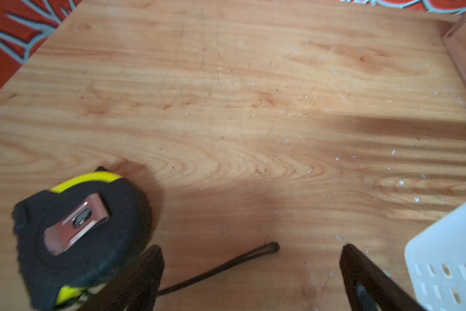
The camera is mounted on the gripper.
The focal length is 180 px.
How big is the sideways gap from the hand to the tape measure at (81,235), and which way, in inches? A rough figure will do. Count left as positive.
4
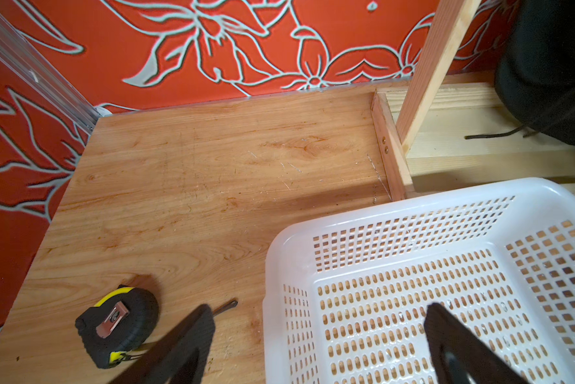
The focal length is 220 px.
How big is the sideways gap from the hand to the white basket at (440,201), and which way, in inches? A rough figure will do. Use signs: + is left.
-5
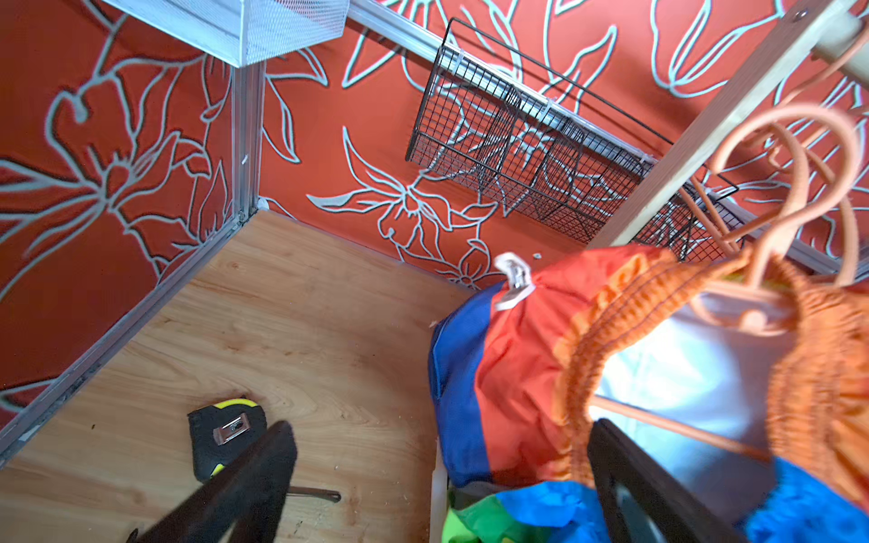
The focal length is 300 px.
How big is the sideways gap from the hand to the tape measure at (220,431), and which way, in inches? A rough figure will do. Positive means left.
9
